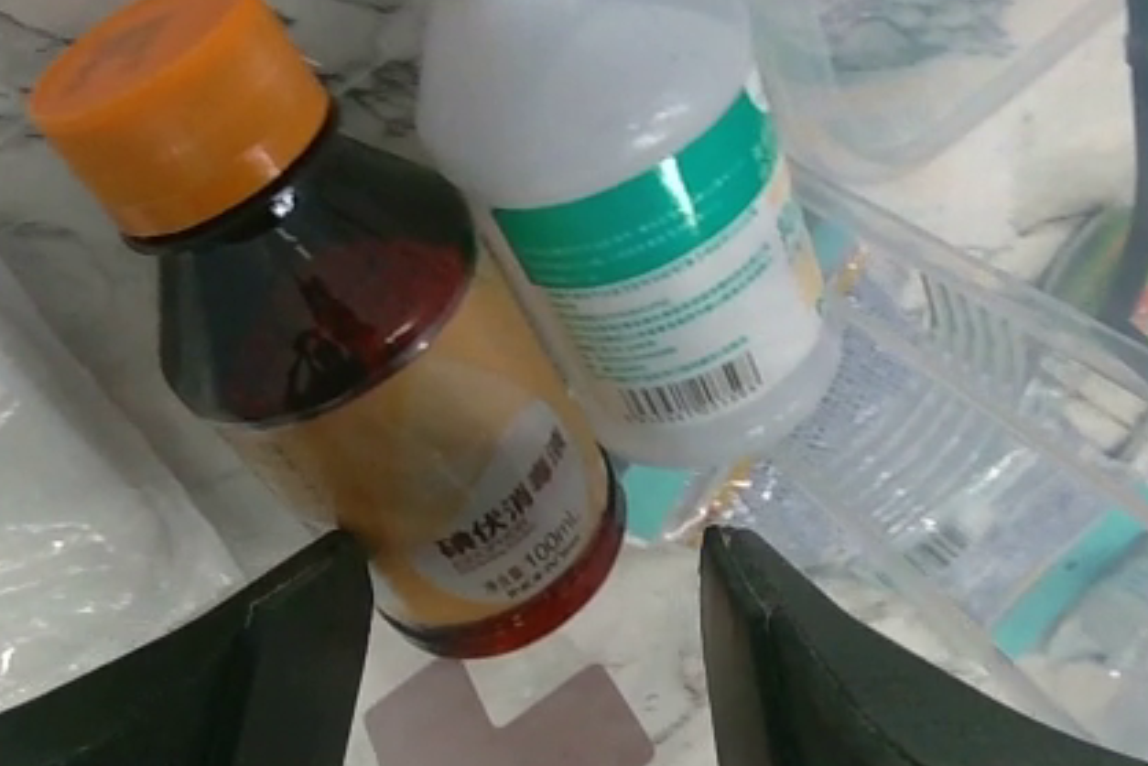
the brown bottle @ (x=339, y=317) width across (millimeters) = 41
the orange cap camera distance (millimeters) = 110
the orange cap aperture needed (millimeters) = 27
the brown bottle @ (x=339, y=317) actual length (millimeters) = 101
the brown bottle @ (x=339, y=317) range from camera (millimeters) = 125
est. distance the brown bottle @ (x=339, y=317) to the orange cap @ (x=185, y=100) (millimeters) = 29
